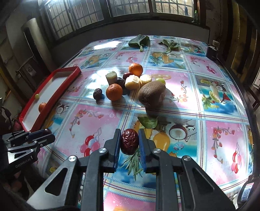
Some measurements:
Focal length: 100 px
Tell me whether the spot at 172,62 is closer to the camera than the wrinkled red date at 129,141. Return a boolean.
false
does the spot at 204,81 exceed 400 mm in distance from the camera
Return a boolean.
false
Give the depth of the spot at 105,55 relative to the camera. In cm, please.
39.5 cm
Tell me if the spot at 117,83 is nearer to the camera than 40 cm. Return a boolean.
true
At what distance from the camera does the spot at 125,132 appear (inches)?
4.5 in
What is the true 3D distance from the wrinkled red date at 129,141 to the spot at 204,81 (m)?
0.257 m
